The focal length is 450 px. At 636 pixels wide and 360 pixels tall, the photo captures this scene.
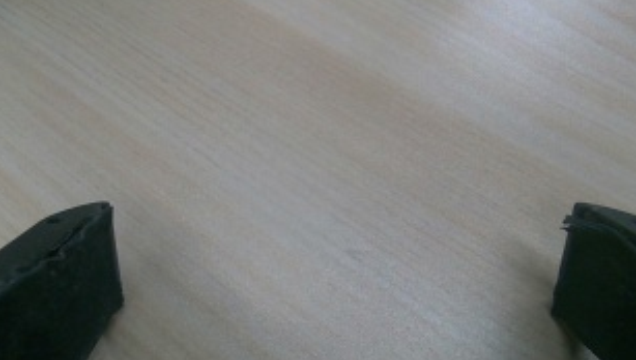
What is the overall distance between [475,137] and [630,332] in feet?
0.215

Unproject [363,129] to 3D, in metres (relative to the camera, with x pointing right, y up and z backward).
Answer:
(0.013, 0.014, -0.127)

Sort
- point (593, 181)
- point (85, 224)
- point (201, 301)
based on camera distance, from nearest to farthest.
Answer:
point (85, 224) < point (201, 301) < point (593, 181)

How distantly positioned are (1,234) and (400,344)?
10.1 cm

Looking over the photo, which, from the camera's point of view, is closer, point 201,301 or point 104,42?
point 201,301

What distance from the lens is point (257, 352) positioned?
99 mm

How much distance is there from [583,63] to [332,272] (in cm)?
10.1

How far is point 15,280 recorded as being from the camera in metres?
0.057

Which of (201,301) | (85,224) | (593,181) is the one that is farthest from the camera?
(593,181)

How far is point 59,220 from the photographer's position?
0.248ft

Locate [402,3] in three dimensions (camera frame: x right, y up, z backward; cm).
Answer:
(2.7, 5.7, -14.6)

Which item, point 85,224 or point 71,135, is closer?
point 85,224

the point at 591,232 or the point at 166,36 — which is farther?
the point at 166,36

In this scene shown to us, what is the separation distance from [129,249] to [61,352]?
0.138ft

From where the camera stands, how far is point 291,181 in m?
0.119

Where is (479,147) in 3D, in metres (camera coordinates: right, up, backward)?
(0.045, 0.009, -0.127)

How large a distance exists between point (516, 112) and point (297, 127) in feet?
0.209

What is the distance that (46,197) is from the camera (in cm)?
11.2

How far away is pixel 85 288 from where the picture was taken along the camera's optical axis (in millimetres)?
73

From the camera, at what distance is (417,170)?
0.123 meters

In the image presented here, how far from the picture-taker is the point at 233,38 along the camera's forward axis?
0.447ft

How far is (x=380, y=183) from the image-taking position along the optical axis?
12.0 centimetres

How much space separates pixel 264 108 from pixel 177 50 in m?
0.033
